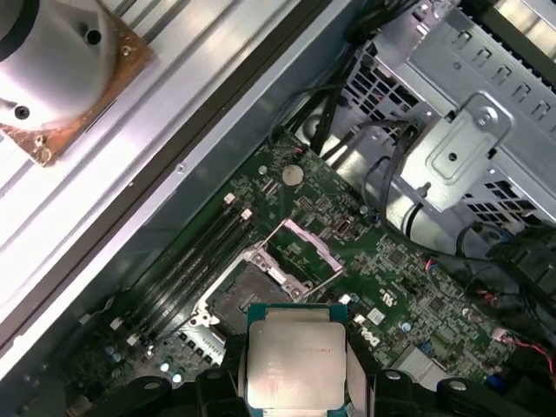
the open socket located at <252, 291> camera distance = 31.4 cm.
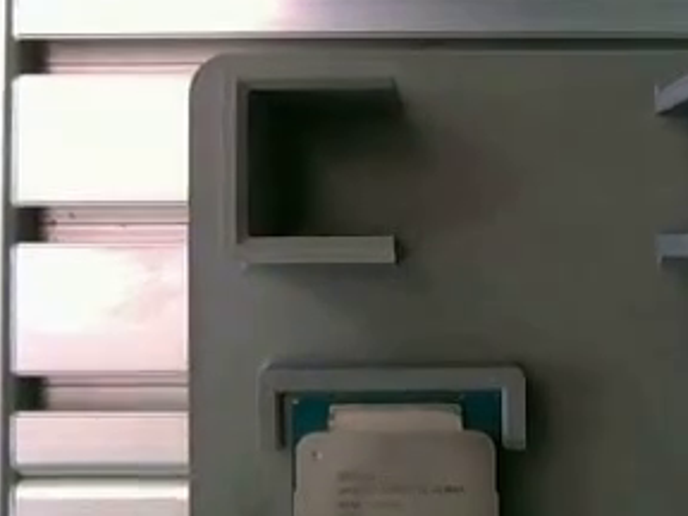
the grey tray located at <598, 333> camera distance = 21.6 cm.
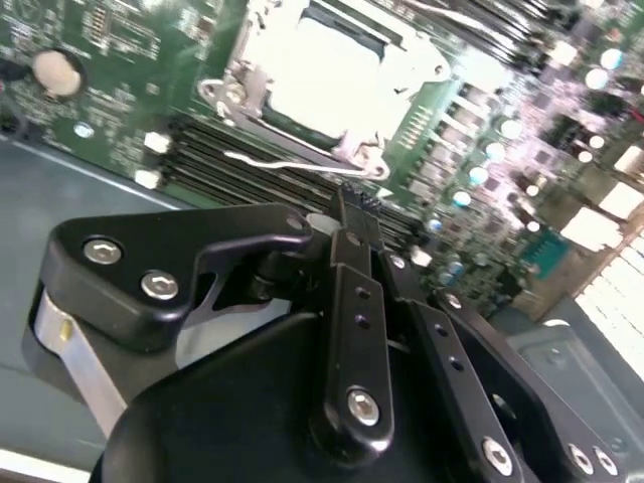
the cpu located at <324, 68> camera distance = 17.9 cm.
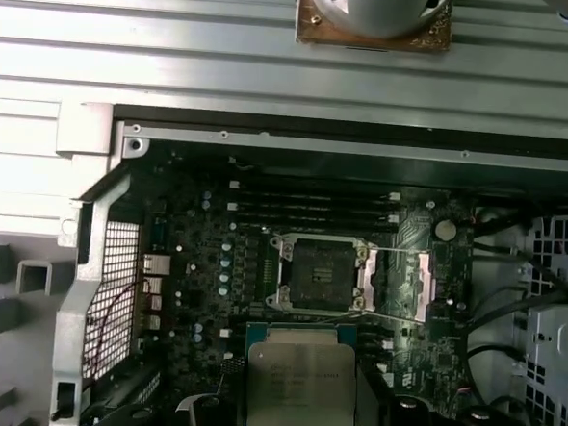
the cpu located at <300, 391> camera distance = 14.8 cm.
